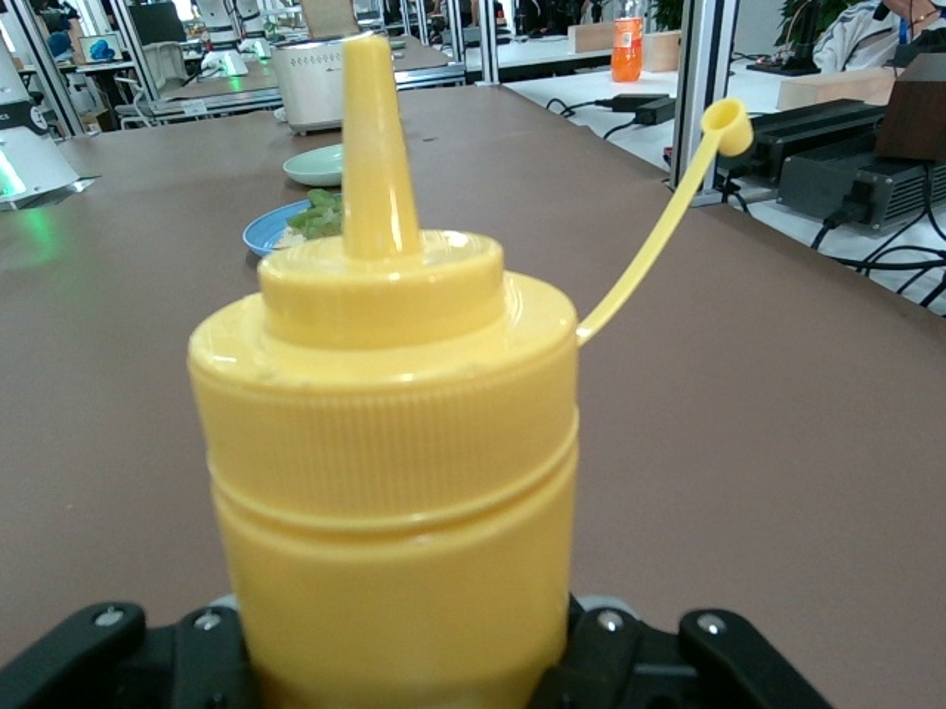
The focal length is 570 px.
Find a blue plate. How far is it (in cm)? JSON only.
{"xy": [263, 229], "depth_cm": 67.0}
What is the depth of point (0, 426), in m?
0.410
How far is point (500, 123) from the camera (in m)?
1.188
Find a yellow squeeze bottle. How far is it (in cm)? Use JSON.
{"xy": [386, 395], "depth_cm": 6.2}
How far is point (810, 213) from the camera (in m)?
0.614
